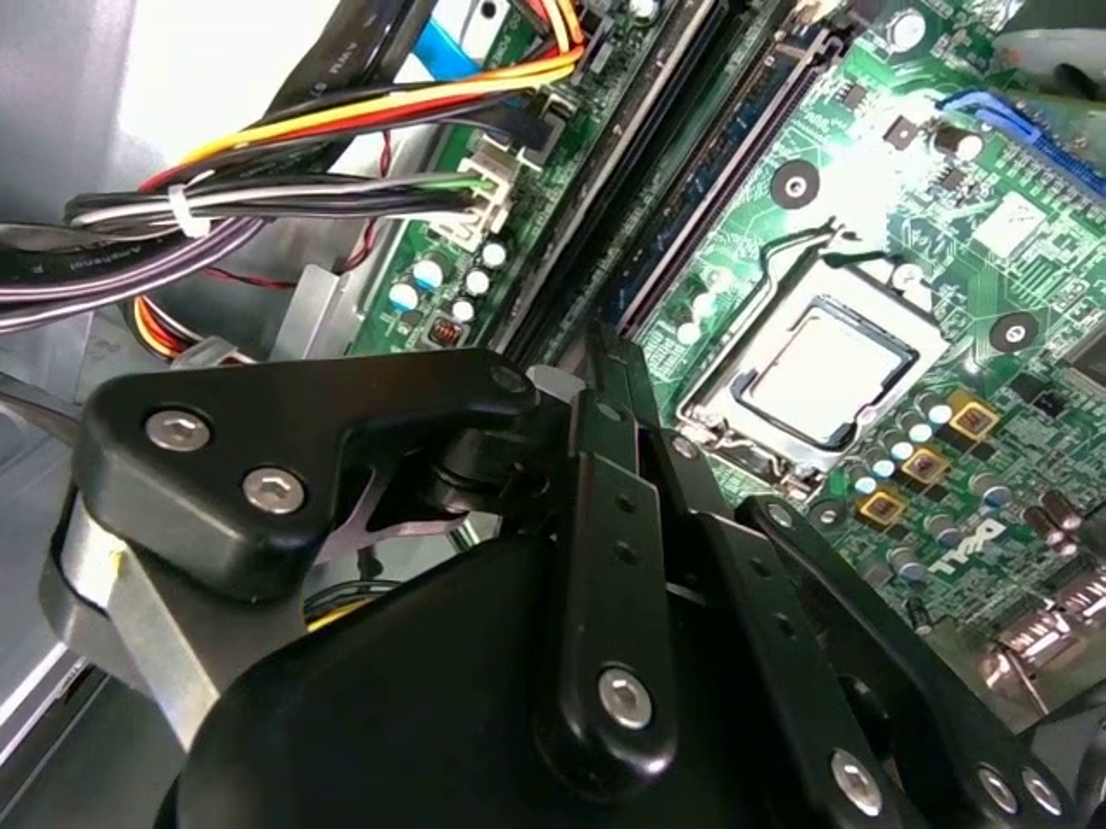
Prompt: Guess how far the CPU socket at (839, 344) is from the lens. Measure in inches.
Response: About 7.3 inches.

